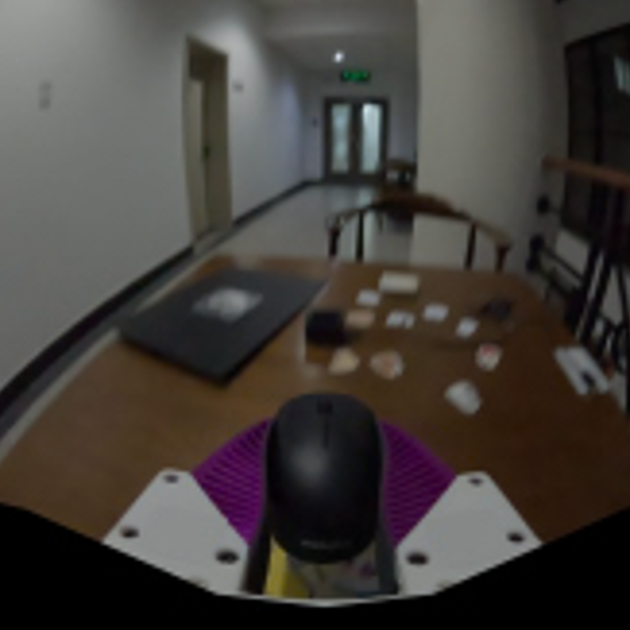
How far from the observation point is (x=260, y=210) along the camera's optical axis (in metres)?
4.70

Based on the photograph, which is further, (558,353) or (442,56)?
(442,56)

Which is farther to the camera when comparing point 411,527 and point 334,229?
point 334,229

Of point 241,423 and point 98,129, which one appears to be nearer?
point 241,423

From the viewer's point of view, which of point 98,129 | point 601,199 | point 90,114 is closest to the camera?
point 90,114

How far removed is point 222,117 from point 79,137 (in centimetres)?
205.6

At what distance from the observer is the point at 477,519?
0.07 metres

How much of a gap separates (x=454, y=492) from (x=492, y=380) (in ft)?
1.07

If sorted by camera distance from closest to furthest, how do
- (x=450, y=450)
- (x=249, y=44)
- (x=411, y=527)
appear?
1. (x=411, y=527)
2. (x=450, y=450)
3. (x=249, y=44)

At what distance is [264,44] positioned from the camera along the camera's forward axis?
3.35 meters

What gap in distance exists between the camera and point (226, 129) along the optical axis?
10.209 ft

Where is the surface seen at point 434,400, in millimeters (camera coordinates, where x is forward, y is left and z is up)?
(341, -128, -93)

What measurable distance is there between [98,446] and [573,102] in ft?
17.95

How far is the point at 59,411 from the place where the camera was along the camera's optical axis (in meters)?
0.30

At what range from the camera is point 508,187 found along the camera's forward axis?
1.24 m

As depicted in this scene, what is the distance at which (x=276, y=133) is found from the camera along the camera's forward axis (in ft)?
15.00

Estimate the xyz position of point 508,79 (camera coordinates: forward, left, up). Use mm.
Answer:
(989, -821, 999)

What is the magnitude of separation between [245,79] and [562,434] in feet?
13.91

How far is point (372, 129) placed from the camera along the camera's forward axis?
574.1 centimetres

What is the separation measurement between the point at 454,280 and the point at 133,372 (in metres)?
0.58

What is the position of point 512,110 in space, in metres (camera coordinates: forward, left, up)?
(1.058, -0.839, 0.868)

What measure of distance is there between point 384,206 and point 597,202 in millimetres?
3124

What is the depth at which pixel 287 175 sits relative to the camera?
550.2cm
